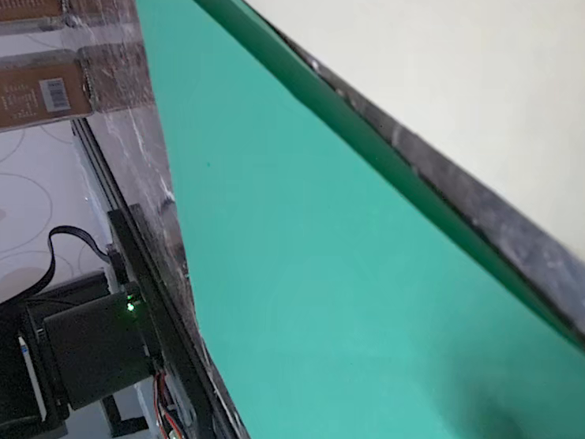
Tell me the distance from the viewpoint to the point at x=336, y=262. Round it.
About 0.12 m from the camera.

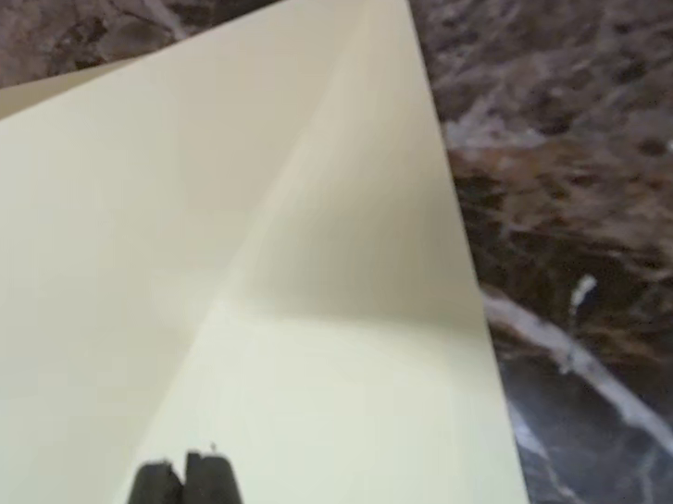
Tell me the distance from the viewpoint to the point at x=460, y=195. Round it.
About 0.11 m from the camera.

